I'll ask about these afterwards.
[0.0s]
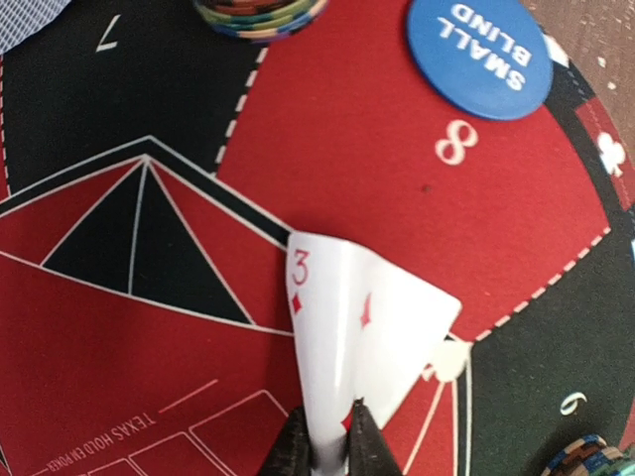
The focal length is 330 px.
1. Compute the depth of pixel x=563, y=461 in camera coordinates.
~9.7 cm
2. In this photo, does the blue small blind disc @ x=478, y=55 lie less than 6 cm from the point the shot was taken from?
nope
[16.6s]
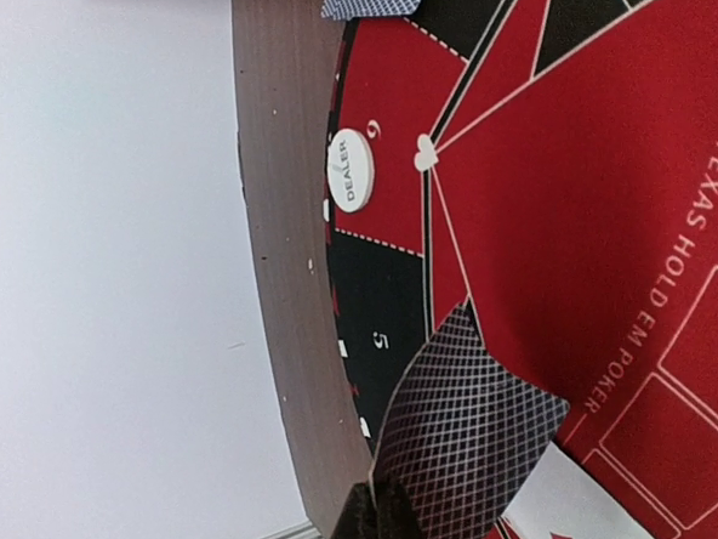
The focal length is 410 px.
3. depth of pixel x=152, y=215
~42.1 cm
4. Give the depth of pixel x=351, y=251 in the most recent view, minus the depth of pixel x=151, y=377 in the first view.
15.0 cm
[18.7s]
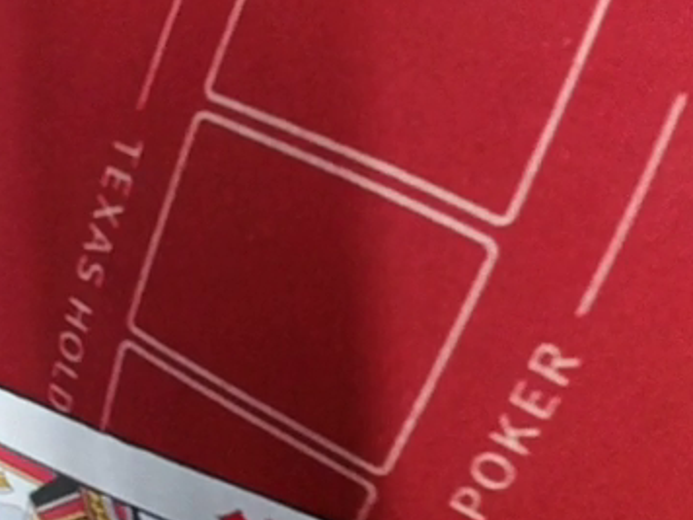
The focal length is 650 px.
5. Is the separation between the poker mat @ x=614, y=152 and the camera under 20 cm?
yep
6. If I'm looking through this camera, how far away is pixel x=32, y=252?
~10.4 cm
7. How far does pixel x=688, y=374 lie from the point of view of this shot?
~7.0 cm
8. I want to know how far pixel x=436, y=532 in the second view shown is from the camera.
~8.5 cm
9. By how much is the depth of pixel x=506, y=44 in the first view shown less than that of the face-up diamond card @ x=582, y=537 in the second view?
3.9 cm
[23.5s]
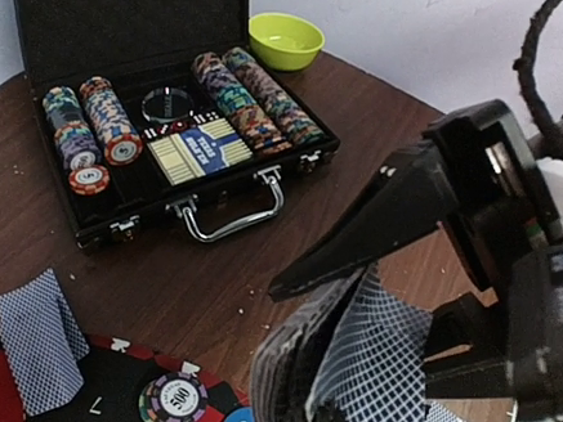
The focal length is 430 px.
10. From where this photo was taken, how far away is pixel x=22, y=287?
~32.8 cm
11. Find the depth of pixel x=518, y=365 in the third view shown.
~7.7 cm
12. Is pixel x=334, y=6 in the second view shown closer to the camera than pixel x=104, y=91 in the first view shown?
nope
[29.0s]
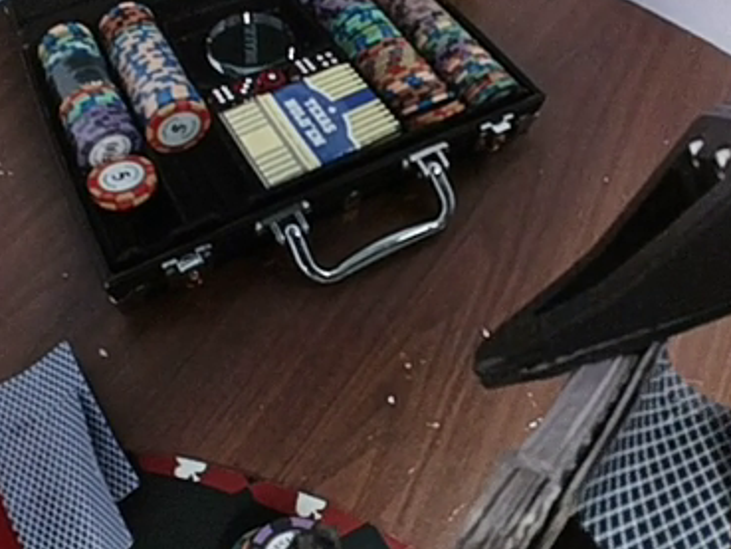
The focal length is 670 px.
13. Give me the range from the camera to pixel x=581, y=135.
~44.7 cm
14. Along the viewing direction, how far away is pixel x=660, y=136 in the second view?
~8.4 cm
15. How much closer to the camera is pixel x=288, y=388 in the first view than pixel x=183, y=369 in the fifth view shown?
23.7 cm
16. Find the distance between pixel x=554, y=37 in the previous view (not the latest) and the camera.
~51.2 cm
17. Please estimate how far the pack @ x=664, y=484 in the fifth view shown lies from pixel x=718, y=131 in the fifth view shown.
~6.7 cm
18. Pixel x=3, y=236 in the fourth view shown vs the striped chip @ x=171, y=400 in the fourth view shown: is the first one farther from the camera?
yep
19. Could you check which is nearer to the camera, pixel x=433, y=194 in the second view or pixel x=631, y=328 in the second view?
pixel x=631, y=328 in the second view
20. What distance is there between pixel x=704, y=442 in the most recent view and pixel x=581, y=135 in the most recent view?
~36.2 cm
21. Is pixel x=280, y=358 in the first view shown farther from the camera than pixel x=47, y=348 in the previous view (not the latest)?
nope
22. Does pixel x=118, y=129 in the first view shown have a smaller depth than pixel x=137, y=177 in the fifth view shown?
yep
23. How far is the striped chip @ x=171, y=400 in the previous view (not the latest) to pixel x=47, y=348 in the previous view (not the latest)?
~11.4 cm
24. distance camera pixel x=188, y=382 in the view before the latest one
~29.1 cm
